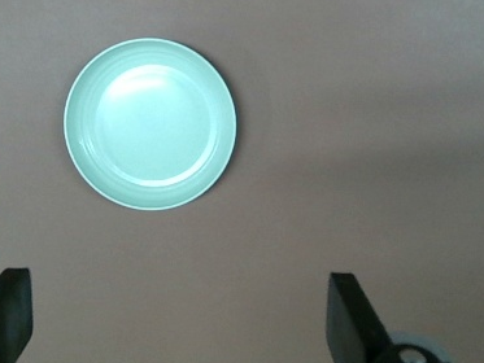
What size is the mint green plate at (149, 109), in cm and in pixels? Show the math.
Real size ≈ 19.9 cm
Opposite edges: (64, 124), (235, 124)
Size in the image = 235 − 64 = 171 px
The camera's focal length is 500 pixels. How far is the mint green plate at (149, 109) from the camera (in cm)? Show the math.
Depth = focal length × real size / size in the image = 500 × 19.9 / 171 = 58.2 cm
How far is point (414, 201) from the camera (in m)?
0.60
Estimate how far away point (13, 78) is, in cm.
60.6
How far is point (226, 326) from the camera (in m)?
0.62
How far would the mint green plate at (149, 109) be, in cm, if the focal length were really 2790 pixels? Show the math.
Depth = focal length × real size / size in the image = 2790 × 19.9 / 171 = 324.7 cm
